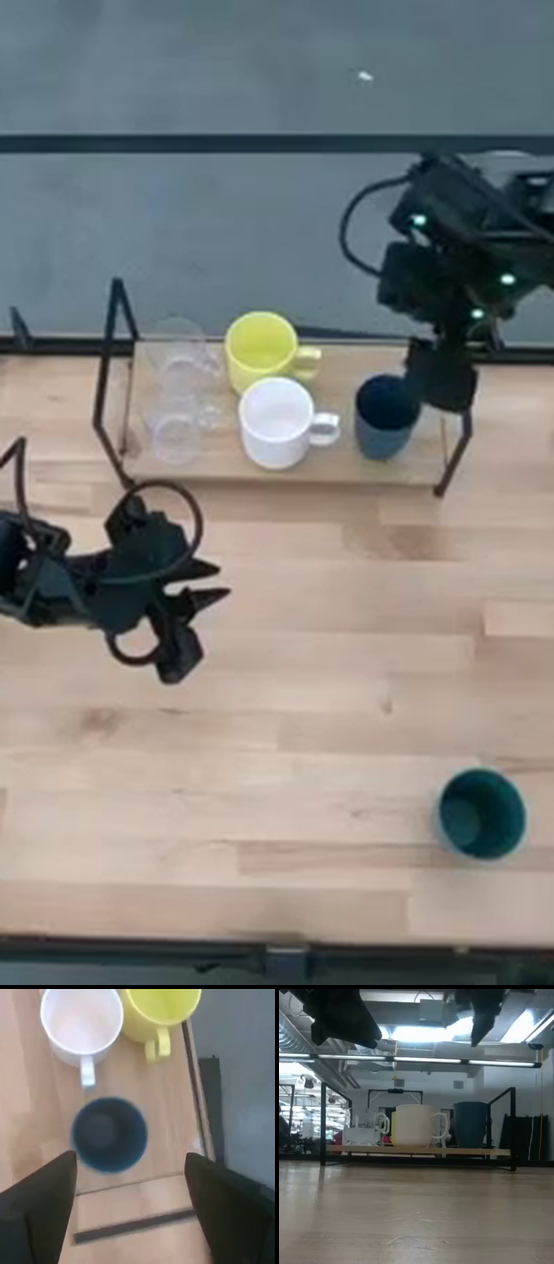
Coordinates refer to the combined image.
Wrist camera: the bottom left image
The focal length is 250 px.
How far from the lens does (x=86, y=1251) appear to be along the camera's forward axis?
1.282 feet

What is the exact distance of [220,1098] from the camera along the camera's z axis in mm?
1306

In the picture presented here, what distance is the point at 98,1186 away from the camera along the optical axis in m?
0.344

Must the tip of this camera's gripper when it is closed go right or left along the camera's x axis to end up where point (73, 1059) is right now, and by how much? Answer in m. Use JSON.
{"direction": "left", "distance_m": 0.071}

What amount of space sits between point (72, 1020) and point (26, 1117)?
17.7 centimetres

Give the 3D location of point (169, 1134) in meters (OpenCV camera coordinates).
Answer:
(0.046, 0.012, 0.368)

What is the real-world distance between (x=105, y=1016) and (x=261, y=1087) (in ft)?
4.239

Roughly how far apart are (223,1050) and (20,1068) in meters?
1.179

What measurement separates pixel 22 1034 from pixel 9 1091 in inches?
3.47

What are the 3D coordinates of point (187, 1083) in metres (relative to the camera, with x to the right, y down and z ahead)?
(0.072, -0.064, 0.374)

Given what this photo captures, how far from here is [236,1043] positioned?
52.45 inches

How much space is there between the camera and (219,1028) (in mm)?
1310

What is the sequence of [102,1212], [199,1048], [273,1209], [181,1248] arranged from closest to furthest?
[273,1209] → [102,1212] → [181,1248] → [199,1048]

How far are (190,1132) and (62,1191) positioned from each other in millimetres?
312

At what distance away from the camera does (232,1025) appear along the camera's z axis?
1327 millimetres

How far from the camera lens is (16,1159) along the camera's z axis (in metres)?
0.359

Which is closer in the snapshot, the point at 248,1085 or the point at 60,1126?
the point at 60,1126

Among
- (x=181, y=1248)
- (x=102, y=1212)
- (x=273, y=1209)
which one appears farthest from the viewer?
(x=181, y=1248)

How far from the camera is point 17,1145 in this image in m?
0.358

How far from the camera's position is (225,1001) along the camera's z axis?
1.318 metres

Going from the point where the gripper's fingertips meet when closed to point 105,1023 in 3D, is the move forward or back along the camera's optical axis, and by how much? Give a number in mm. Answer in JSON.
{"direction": "forward", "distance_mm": 153}

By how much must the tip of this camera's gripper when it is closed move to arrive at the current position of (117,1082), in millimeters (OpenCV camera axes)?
(-27, -80, 241)

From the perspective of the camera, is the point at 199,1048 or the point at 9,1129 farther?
the point at 199,1048

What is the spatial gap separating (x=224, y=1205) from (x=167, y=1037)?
9.38 inches

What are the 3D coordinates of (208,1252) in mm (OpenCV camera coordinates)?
(122, 217, 442)

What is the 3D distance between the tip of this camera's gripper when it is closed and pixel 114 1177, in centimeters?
24.6

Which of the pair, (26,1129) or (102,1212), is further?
(102,1212)
